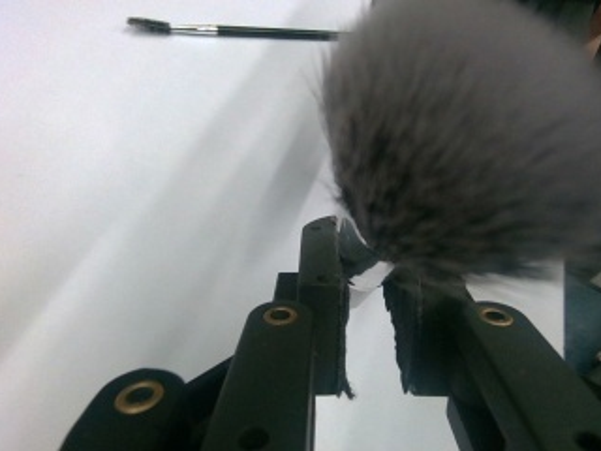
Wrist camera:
depth reading for the powder brush near (483,141) (mm)	55
depth reading for the thin brush near (239,31) (mm)	290
depth reading for point (233,102) (mm)	260
depth reading for point (2,211) (mm)	205
depth reading for point (91,230) (mm)	206
